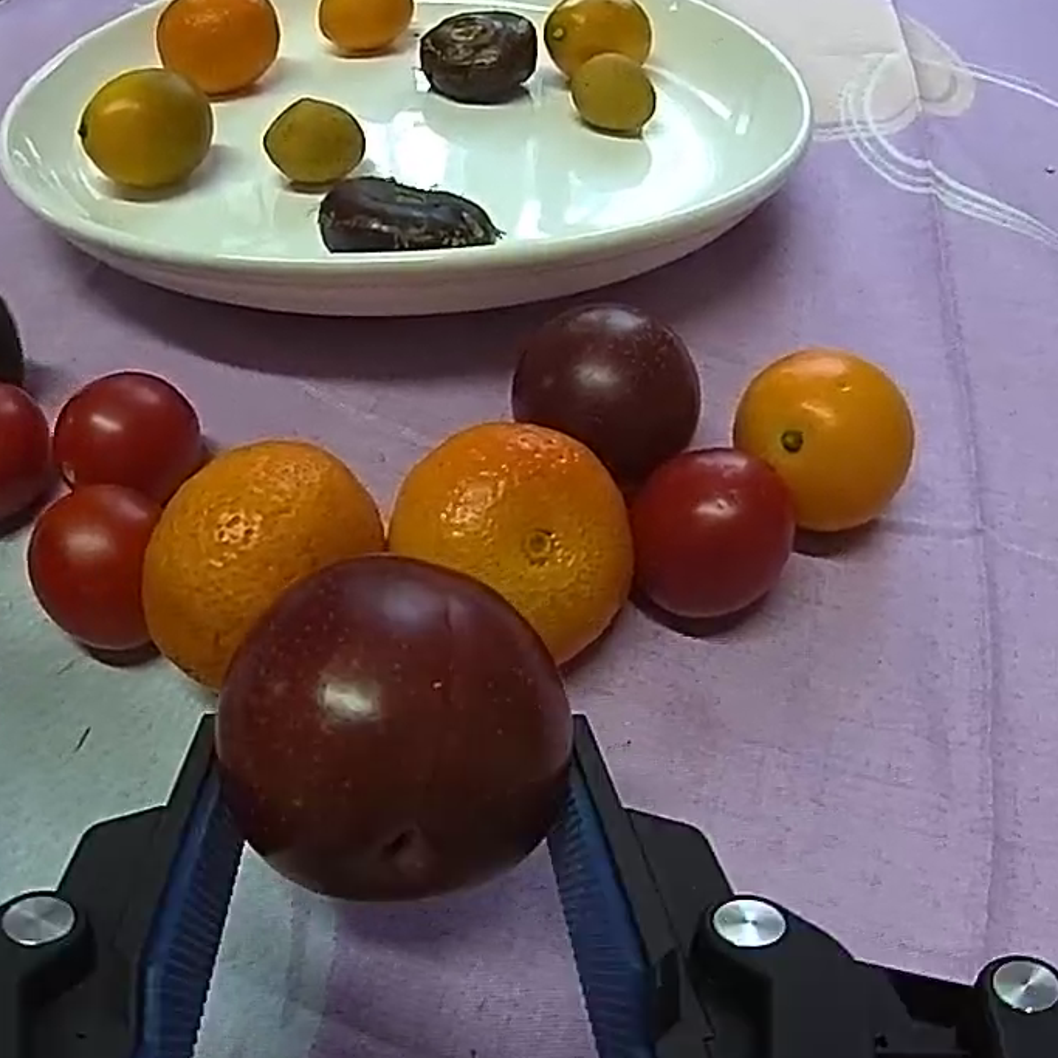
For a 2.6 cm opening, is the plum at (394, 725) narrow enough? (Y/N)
N

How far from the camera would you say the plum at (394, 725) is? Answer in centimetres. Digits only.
9.6

